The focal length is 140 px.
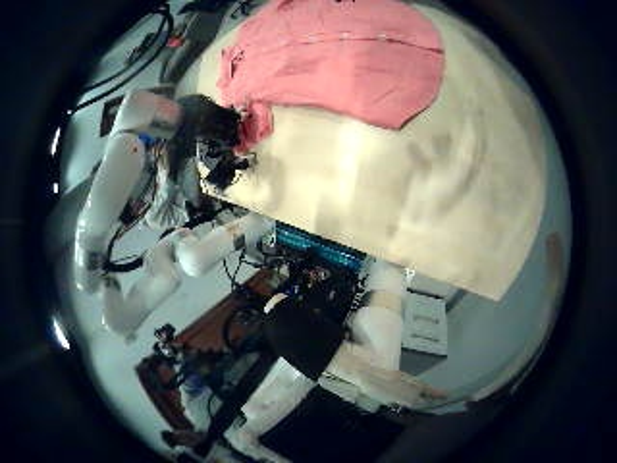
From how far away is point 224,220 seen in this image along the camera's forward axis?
6.895ft

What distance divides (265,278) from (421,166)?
1900 millimetres

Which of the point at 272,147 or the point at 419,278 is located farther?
the point at 419,278

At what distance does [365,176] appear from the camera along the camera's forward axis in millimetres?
259

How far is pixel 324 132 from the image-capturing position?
26.3cm

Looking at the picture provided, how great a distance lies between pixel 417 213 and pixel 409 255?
9.5 centimetres

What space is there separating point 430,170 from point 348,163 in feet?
0.512

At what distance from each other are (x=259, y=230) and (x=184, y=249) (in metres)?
0.243

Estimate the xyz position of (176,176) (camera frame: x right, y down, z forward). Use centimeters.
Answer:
(-155.9, -62.8, 135.3)

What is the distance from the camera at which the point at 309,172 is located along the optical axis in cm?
32.1

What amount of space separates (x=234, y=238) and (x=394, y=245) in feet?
1.381

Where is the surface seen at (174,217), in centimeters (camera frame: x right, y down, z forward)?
(-123.0, -10.2, 109.2)

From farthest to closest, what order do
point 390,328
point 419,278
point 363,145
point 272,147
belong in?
point 419,278, point 272,147, point 363,145, point 390,328

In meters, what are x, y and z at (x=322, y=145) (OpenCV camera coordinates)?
(0.040, -0.171, 0.278)

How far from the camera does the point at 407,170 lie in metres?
0.212

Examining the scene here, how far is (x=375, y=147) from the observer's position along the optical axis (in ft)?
0.745

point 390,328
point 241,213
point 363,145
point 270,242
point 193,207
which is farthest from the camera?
point 241,213

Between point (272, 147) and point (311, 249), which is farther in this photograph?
point (311, 249)

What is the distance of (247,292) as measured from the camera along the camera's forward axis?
0.308 meters

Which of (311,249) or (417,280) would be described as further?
(417,280)

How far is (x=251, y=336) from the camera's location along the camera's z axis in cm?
55.7

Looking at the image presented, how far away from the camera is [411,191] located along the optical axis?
0.728 ft

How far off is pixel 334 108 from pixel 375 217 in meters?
0.223
